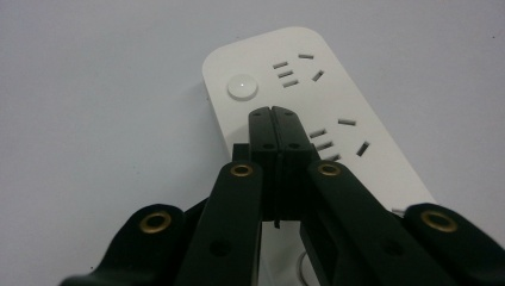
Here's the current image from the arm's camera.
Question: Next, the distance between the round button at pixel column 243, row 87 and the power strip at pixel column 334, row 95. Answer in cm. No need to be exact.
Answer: 4 cm.

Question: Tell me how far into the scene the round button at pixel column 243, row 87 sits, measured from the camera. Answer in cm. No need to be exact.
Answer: 13 cm.

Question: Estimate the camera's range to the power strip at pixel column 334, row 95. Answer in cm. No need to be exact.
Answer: 12 cm.

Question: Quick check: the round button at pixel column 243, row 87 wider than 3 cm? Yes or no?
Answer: No.

